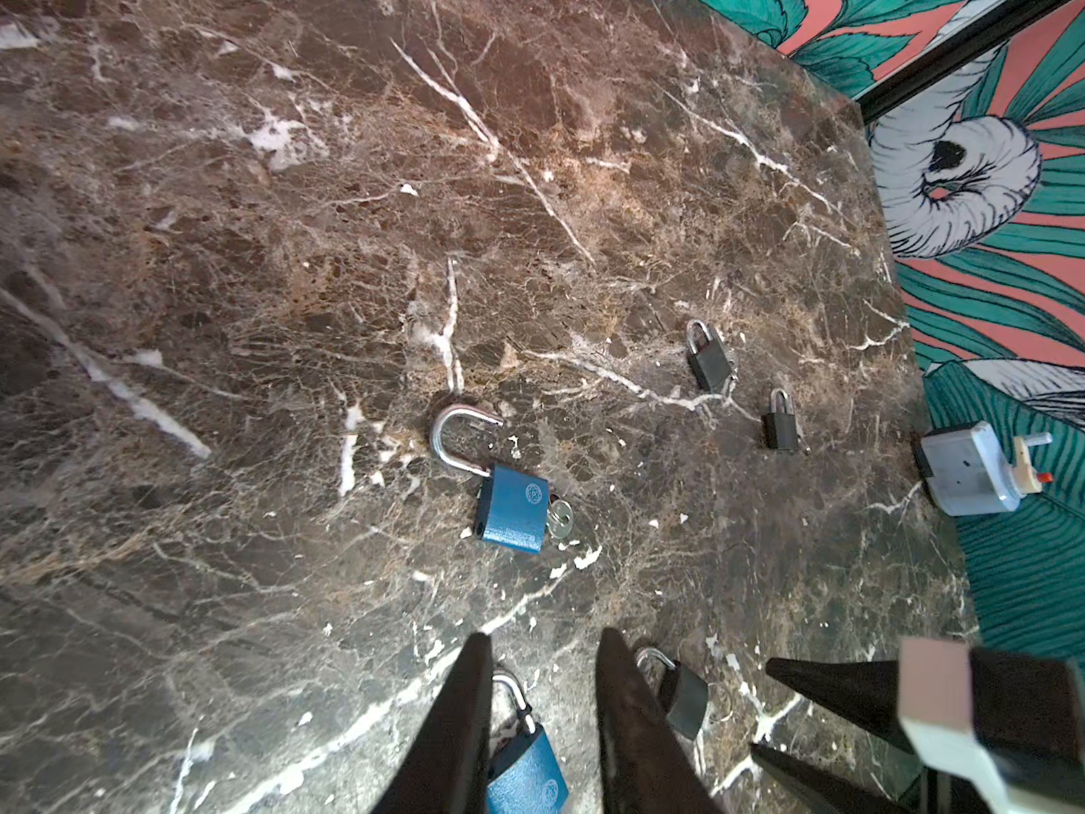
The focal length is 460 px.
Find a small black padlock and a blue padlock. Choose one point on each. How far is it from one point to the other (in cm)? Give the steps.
Small black padlock: pixel (779, 422), depth ≈ 38.0 cm
Blue padlock: pixel (526, 781), depth ≈ 21.4 cm
Offset across the image ≈ 25.4 cm
Depth offset = 38.0 - 21.4 = 16.6 cm
Straight-line distance = √(offset across the image² + depth offset²) = √(25.4² + 16.6²) = 30.3 cm
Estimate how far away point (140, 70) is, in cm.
19.5
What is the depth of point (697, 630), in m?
0.305
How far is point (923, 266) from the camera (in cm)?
63.0
